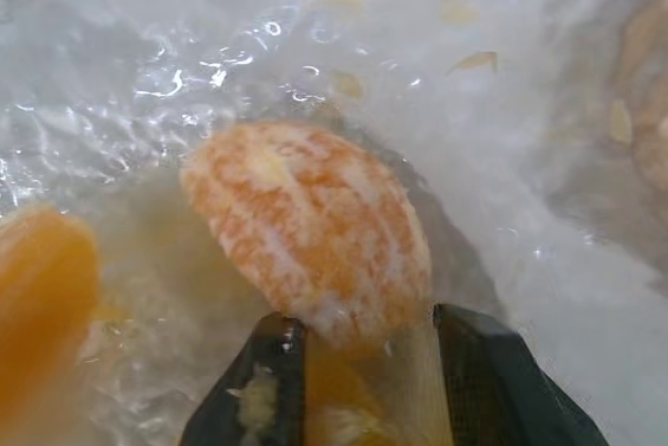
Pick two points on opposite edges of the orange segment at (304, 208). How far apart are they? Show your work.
Actual span ≈ 6.3 cm
Opposite edges: (232, 128), (406, 323)
Apparent span = √((406 - 232)² + (323 - 128)²) = 261 px
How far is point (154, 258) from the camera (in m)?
0.11
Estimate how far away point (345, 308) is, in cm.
9.1
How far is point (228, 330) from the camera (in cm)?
10.4
